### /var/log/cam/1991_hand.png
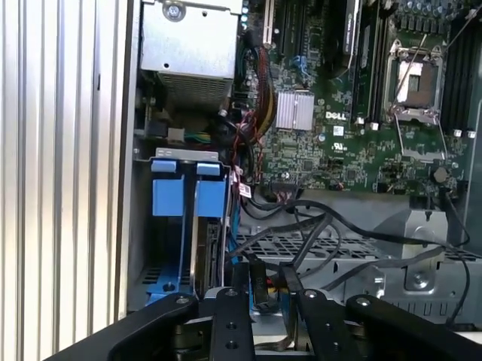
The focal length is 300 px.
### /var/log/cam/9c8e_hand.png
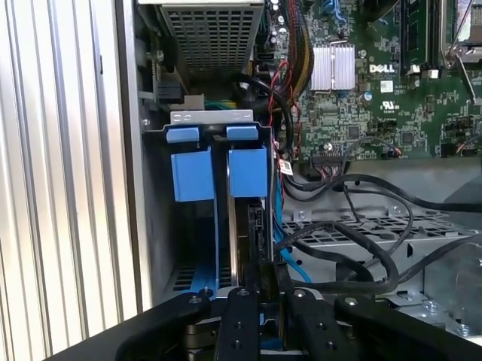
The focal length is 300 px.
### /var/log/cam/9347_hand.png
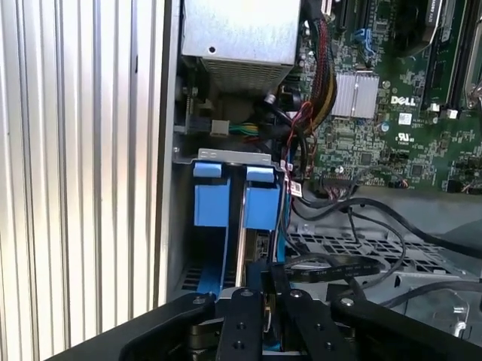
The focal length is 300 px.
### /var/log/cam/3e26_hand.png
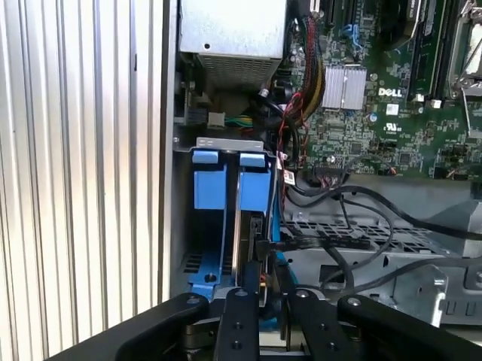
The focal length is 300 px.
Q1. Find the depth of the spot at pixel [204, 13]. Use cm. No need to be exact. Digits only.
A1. 17

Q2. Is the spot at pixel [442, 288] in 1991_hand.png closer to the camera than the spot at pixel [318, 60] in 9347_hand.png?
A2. No

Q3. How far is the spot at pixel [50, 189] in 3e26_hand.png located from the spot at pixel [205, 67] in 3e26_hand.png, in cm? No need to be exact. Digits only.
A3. 26

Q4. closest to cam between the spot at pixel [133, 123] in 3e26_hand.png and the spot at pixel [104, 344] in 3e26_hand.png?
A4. spot at pixel [104, 344] in 3e26_hand.png

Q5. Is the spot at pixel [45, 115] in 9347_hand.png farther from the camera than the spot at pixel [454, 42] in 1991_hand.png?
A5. No

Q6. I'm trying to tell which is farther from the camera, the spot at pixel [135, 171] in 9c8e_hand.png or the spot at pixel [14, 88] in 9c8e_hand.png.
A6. spot at pixel [14, 88] in 9c8e_hand.png

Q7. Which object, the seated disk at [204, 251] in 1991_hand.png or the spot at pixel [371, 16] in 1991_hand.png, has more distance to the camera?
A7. spot at pixel [371, 16] in 1991_hand.png

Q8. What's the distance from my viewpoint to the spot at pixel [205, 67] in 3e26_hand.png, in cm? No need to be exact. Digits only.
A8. 21

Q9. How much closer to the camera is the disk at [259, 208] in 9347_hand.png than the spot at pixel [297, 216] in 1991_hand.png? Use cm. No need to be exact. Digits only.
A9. 17

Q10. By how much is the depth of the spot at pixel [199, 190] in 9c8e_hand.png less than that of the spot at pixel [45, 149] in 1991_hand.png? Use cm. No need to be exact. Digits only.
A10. 18

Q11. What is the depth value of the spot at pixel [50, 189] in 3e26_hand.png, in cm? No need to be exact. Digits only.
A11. 35

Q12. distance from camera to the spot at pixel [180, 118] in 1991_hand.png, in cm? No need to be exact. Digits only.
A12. 34

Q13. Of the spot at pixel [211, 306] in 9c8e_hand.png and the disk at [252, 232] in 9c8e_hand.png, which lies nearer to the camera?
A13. spot at pixel [211, 306] in 9c8e_hand.png

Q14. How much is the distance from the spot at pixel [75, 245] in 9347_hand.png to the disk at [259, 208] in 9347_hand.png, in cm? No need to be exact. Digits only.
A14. 26

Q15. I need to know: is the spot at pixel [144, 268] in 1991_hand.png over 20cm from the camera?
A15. Yes

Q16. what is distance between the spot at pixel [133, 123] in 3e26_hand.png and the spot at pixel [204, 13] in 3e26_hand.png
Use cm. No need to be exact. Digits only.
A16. 20

